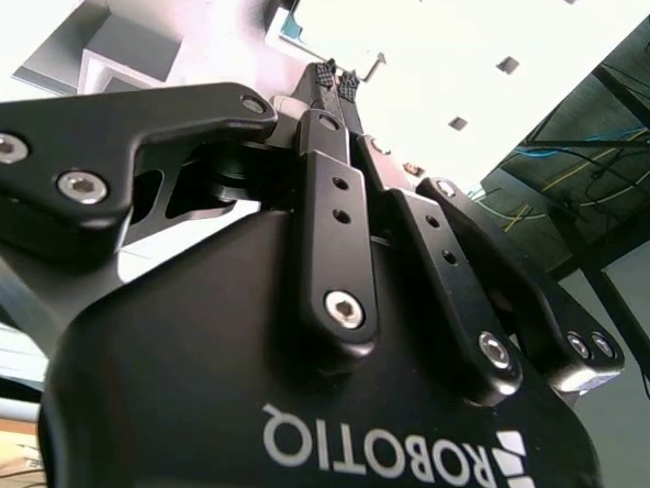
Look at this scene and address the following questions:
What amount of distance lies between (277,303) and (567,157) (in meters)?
1.462

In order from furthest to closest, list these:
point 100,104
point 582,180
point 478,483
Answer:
point 582,180 → point 100,104 → point 478,483

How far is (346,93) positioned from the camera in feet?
0.533

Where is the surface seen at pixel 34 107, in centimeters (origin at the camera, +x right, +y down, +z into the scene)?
(-5.4, -2.5, 7.9)

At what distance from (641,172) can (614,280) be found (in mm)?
386

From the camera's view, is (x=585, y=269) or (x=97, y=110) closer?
(x=97, y=110)

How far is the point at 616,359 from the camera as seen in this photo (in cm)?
9.8

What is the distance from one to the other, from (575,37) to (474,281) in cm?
19.1

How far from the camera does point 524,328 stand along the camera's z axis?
10.4 centimetres

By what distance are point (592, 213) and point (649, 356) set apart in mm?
551

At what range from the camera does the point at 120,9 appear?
20.0cm

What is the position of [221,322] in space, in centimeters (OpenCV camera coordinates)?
(-1.6, 1.2, 6.9)

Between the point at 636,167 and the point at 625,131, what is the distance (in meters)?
0.155

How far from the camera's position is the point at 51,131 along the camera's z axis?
0.077 m

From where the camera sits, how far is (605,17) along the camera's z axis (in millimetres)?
212

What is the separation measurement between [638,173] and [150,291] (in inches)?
64.59

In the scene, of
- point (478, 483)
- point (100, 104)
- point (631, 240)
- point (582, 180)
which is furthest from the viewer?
point (582, 180)

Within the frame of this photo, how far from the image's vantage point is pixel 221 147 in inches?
4.43

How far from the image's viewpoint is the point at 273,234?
9.0cm

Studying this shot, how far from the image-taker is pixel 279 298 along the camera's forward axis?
0.078 meters

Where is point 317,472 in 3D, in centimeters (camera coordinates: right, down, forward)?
(-0.1, 3.1, 5.8)

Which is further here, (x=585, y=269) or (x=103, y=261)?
(x=585, y=269)
